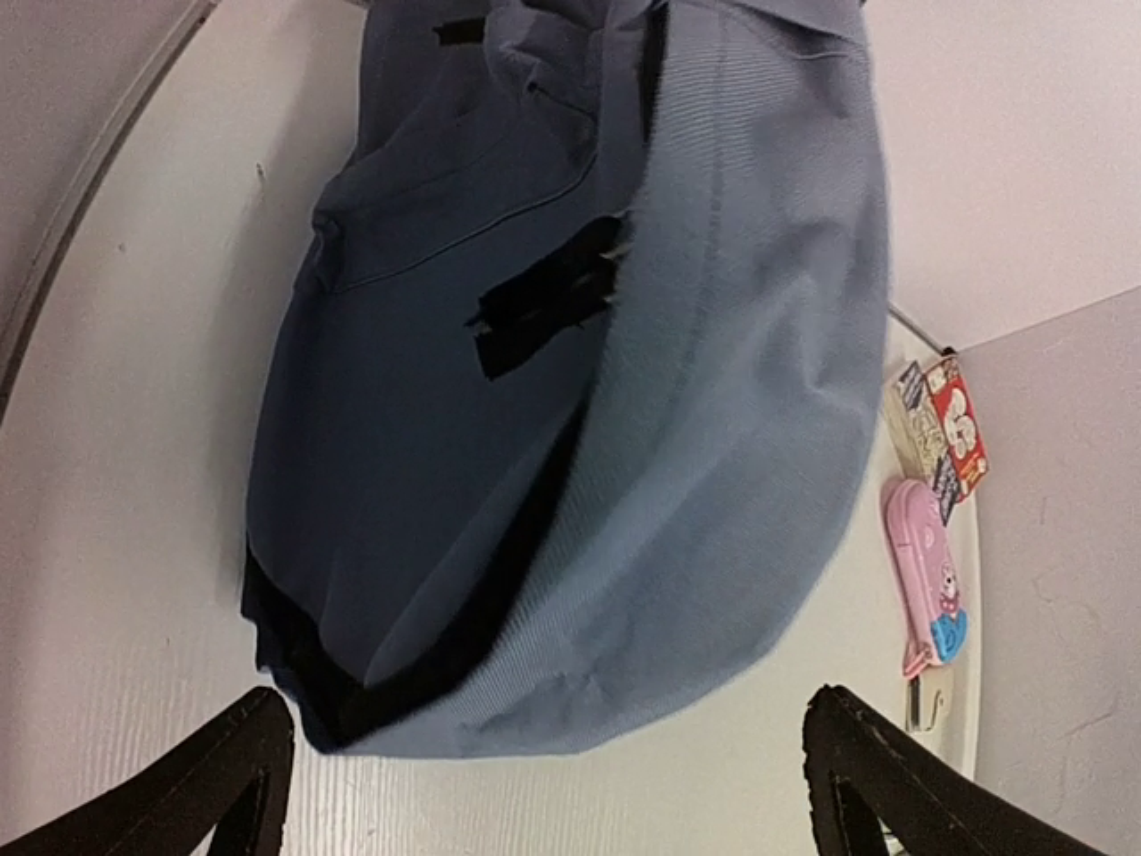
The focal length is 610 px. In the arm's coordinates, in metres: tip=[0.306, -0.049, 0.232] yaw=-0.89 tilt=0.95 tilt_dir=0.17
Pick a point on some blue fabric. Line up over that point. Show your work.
Blue fabric: pixel (735, 357)
Spot straight below the gripper: (300, 647)
Offset right in the image ≈ 0.022 m
Offset up in the image ≈ 0.063 m
Image right, in the arm's axes = (cos(yaw), sin(yaw)) = (cos(-0.89), sin(-0.89)) = (0.629, -0.777)
Image up, in the arm's axes = (-sin(yaw), cos(yaw)) = (0.777, 0.629)
Move = offset right * image right + offset up * image up = 0.022 * (0.629, -0.777) + 0.063 * (0.777, 0.629) = (0.063, 0.023) m
Target = tip + move = (0.306, -0.049) + (0.063, 0.023) = (0.369, -0.026) m
Length of the move = sqrt(0.063^2 + 0.023^2) = 0.067 m
Lined up already (within 0.02 m)? 0.067 >= 0.02, so no
